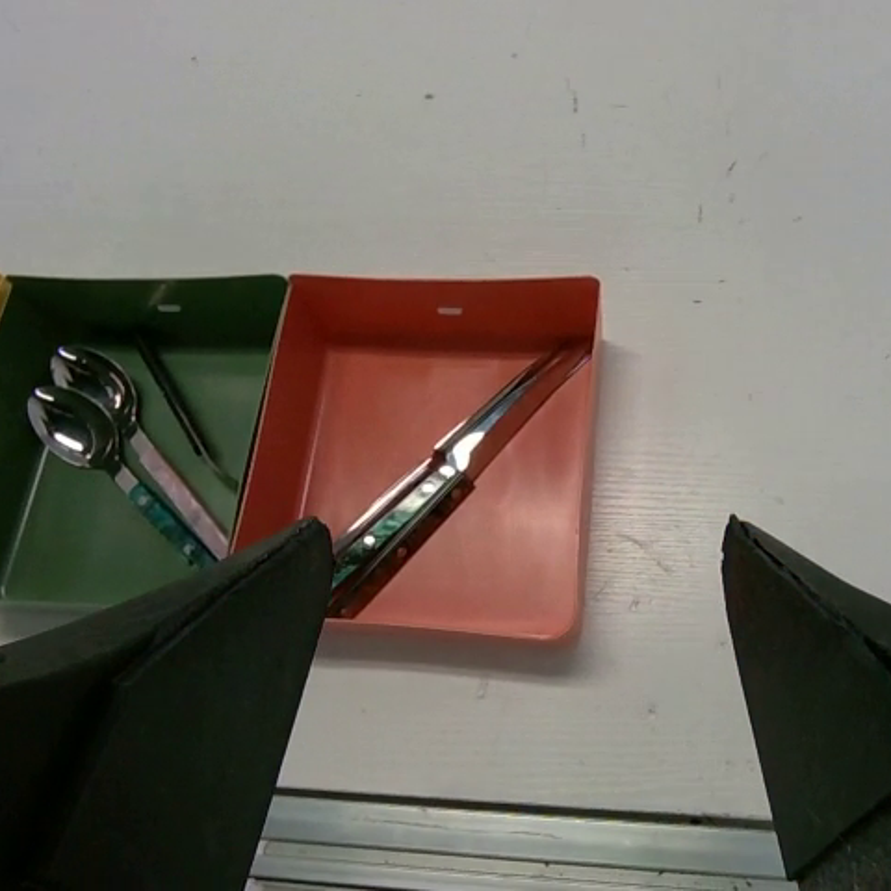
**How far in front of the end effector tip, along its axis, is the red tray at (x=383, y=362) in metres? Tell me briefly.**
The axial distance from the jaws to the red tray at (x=383, y=362) is 0.26 metres.

**How far in front of the end effector tip, along its axis, is the green tray at (x=54, y=533) in metres? Tell me briefly.**
The axial distance from the jaws to the green tray at (x=54, y=533) is 0.16 metres.

**How far in front of the end effector tip, along its axis, is the teal-handled utensil at (x=78, y=431) in metres? Tell me briefly.**
The axial distance from the jaws to the teal-handled utensil at (x=78, y=431) is 0.21 metres.

**Should the jaws be shifted right to match up with the green tray at (x=54, y=533)? (Y/N)**
N.

**is the red tray at (x=383, y=362) more right than the gripper fingers
(Y/N)**
N.

